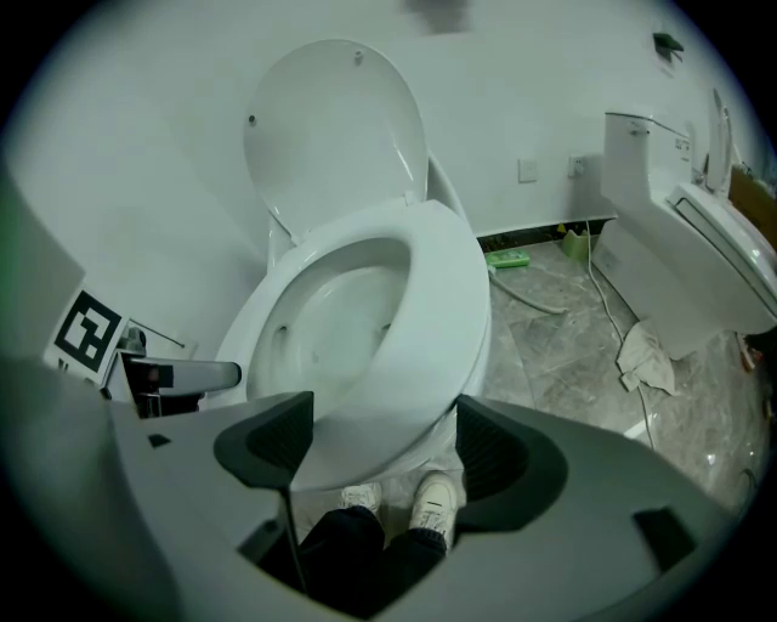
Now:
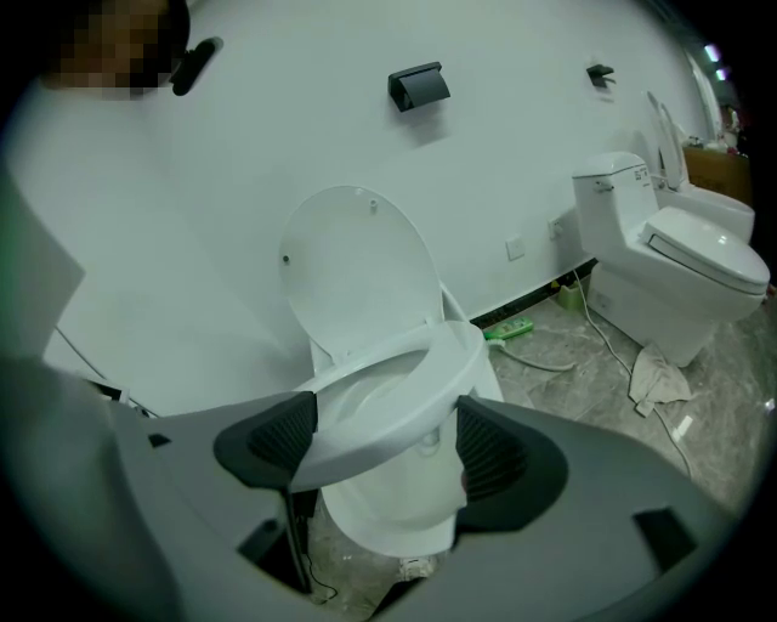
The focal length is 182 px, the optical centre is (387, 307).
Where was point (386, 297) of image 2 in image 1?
[360, 159]
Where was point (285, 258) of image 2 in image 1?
[251, 118]
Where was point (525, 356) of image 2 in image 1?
[514, 289]
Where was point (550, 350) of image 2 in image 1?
[542, 290]
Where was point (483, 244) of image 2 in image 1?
[493, 154]
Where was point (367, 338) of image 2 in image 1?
[333, 212]
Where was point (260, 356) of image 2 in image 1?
[230, 257]
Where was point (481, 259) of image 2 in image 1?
[487, 171]
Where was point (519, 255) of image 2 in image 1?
[530, 180]
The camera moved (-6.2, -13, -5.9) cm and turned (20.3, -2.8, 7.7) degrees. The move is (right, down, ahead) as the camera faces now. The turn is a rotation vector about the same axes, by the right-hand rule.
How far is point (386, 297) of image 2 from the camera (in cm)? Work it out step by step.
In image 1: (360, 159)
Lens distortion: too large to triangulate
Estimated depth: about 43.0 cm
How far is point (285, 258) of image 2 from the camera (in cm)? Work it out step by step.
In image 1: (251, 118)
Lens distortion: too large to triangulate
Estimated depth: about 41.2 cm
